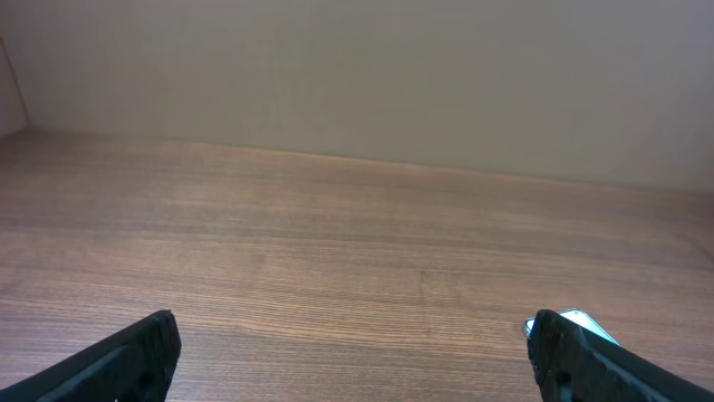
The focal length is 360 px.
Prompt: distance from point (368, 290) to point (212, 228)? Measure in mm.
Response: 195 mm

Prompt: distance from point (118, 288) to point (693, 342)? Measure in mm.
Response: 534 mm

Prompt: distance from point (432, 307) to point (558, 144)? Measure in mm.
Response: 431 mm

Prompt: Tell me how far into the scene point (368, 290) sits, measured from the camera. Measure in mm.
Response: 353 mm

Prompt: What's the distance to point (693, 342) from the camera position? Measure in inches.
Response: 13.3 in

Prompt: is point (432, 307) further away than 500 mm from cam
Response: No

